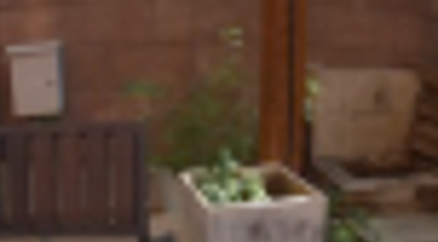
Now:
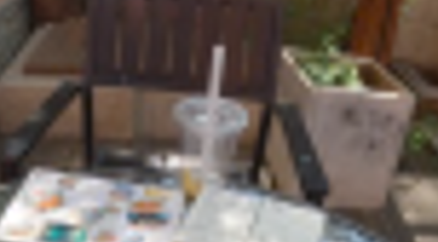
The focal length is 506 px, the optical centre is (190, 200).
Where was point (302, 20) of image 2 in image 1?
[211, 137]
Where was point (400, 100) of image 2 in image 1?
[312, 203]
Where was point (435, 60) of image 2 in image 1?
[359, 151]
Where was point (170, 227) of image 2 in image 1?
out of view
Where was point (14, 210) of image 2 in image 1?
out of view
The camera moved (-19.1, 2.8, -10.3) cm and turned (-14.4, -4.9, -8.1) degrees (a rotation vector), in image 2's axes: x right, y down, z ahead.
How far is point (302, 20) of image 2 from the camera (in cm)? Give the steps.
In image 1: (211, 137)
Lens distortion: too large to triangulate
Estimated depth ≈ 314.1 cm
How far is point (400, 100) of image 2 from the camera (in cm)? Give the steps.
In image 1: (312, 203)
Lens distortion: too large to triangulate
Estimated depth ≈ 169.7 cm
